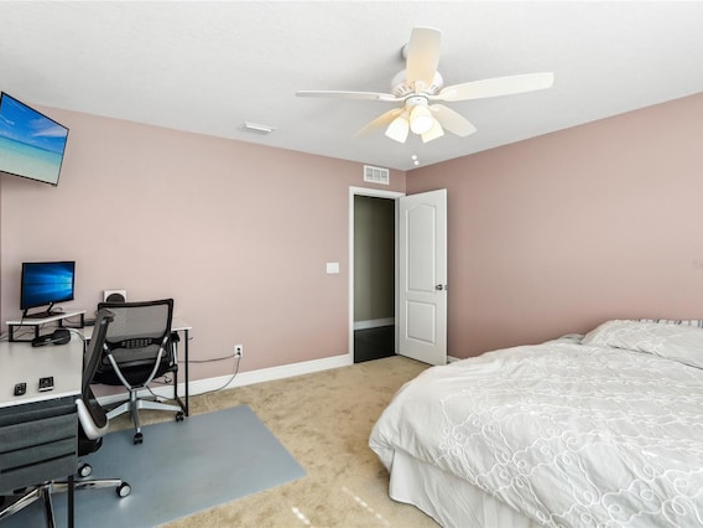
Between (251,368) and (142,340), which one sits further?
(251,368)

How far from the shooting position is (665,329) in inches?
99.2

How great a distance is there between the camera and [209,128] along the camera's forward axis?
10.8 ft

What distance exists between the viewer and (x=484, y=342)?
159 inches

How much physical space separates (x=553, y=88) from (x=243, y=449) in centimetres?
329

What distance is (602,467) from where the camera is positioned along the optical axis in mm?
1320

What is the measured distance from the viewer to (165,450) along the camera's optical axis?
8.01ft

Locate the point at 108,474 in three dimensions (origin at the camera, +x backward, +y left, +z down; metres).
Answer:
(-2.16, 1.49, 1.28)

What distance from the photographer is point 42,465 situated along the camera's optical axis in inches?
55.9

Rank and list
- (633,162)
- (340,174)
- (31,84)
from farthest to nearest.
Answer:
1. (340,174)
2. (633,162)
3. (31,84)

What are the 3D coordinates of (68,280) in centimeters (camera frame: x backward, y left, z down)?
(-268, 215, 13)

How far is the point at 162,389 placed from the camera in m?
3.25

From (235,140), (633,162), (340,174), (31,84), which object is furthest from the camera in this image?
(340,174)

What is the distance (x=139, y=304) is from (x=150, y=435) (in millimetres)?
1014

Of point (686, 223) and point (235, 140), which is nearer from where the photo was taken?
point (686, 223)

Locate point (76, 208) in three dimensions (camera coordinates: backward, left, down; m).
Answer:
(-2.89, 2.25, -0.45)

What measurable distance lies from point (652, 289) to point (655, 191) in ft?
2.47

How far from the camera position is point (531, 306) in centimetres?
364

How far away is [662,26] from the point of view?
1.90m

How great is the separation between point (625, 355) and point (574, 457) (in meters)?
1.43

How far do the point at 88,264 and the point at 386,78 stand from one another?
9.04 ft

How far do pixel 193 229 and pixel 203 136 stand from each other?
35.6 inches

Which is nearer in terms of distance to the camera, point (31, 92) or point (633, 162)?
point (31, 92)
